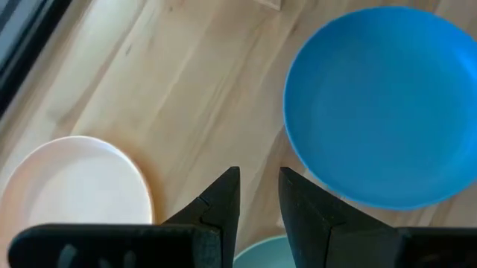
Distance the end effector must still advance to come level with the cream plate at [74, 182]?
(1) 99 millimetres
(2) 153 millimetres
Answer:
(2)
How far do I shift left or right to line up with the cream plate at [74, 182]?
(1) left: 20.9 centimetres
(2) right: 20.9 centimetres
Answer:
(1)
